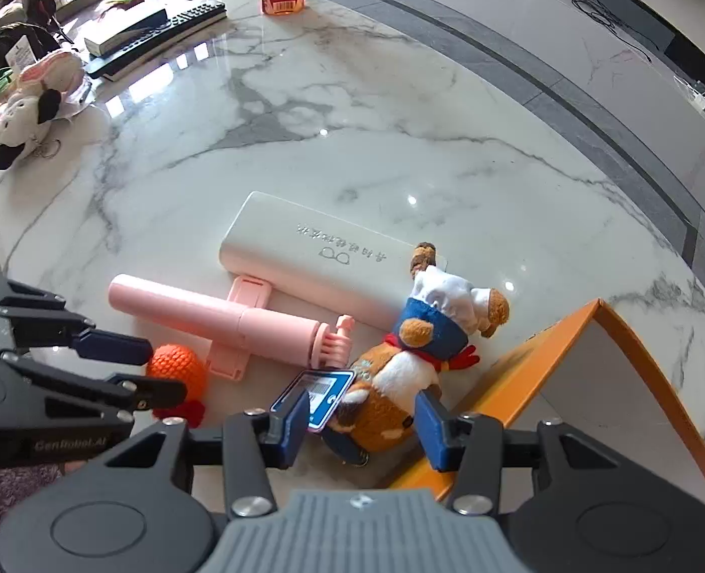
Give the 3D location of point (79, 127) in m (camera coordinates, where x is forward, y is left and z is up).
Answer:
(0.339, 0.332, 0.199)

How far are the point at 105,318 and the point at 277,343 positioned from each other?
156 mm

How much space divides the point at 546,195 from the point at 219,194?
1.033ft

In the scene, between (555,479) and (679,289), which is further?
(679,289)

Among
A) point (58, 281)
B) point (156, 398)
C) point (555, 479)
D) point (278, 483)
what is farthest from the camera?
point (58, 281)

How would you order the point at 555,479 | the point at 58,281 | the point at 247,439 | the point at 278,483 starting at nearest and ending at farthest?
the point at 555,479, the point at 247,439, the point at 278,483, the point at 58,281

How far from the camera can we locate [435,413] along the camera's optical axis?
0.107m

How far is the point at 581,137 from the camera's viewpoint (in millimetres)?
1044

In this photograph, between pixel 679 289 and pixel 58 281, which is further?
pixel 679 289

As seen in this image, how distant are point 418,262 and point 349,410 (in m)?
0.104

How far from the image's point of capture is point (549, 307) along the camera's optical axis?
0.290 m

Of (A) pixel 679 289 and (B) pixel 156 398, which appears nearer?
(B) pixel 156 398

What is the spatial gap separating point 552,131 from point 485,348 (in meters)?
0.310

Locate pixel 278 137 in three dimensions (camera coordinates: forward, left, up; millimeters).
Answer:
(339, 71, 143)

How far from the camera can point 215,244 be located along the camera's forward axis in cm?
28.6

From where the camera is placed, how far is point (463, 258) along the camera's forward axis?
0.985ft

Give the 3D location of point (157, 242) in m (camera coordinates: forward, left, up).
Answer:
(0.283, 0.162, 0.038)

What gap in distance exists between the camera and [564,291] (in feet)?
0.977

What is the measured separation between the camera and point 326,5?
18.87 inches

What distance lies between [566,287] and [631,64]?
1.358 m

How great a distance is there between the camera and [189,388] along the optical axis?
205 millimetres

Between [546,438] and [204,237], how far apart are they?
0.280 m

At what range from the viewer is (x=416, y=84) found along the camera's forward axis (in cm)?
39.6
